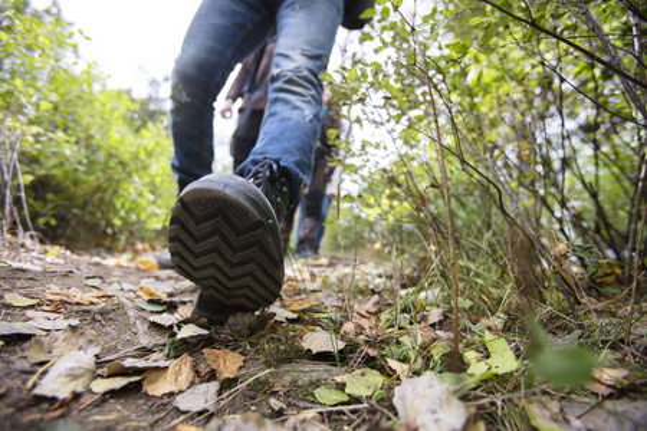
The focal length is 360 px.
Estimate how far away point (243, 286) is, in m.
0.450
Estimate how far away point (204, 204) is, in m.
0.412
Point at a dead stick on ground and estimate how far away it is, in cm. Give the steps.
Location: (240, 387)
Edge pixels: (216, 407), (273, 369)
Apparent size = sqrt((273 - 216)**2 + (407 - 369)**2) = 69 px
Actual size ~ 6.4 cm
Distance from the camera = focal length * actual size / apparent size = 360 * 6.4 / 69 = 33.4 cm
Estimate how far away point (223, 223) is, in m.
0.419
